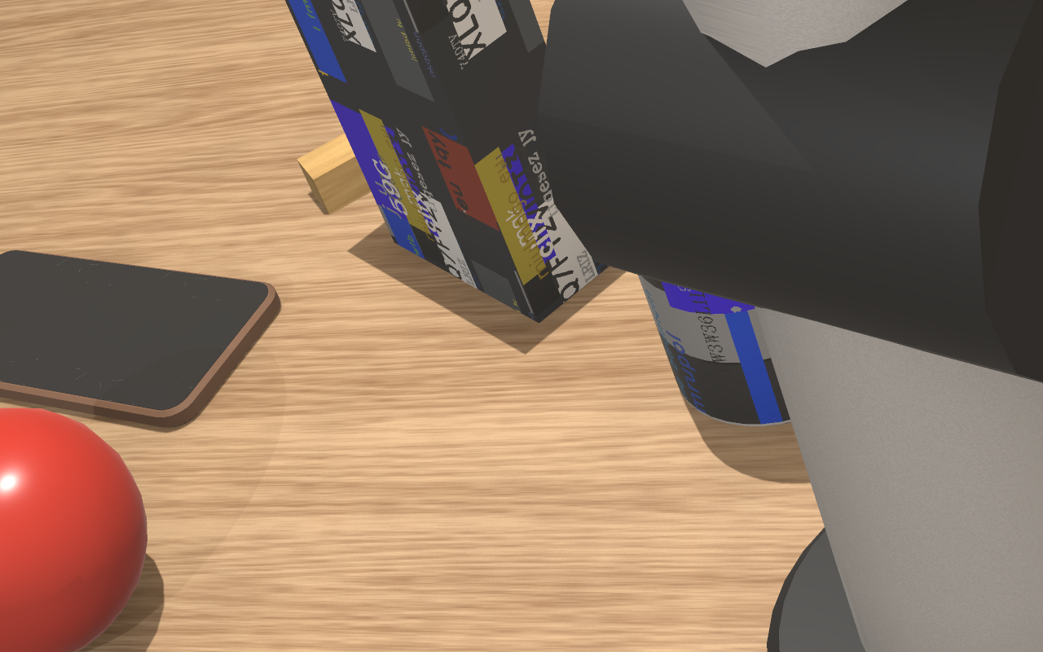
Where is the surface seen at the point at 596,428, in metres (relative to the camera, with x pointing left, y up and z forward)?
(-0.023, -0.032, 0.652)

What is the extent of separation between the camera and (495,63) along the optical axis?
64.7 cm

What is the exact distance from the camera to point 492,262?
69.6 cm

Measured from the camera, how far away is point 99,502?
617 millimetres

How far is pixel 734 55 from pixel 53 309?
1.504 ft

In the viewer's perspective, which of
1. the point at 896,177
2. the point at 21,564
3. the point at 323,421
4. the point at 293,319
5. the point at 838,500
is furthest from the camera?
the point at 293,319

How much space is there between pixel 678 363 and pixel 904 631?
173 mm

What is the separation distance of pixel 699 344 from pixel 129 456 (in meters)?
0.217

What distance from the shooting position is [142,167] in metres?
0.854

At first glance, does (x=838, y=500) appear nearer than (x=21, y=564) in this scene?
Yes

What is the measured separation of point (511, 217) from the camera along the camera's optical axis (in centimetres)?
67.4

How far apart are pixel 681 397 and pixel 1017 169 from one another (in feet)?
0.989

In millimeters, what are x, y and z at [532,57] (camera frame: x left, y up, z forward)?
(-3, 84, 655)

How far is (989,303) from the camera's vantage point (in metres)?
0.359

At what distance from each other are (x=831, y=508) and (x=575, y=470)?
7.44 inches

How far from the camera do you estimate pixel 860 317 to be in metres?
0.387

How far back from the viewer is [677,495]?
61.9 cm

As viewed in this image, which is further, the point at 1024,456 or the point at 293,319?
the point at 293,319

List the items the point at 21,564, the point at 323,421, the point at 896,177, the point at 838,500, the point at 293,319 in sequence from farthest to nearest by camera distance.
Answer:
the point at 293,319 → the point at 323,421 → the point at 21,564 → the point at 838,500 → the point at 896,177

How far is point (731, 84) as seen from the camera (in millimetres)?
379

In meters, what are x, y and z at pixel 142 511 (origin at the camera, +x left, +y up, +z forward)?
(0.116, -0.057, 0.640)

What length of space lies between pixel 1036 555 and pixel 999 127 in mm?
131
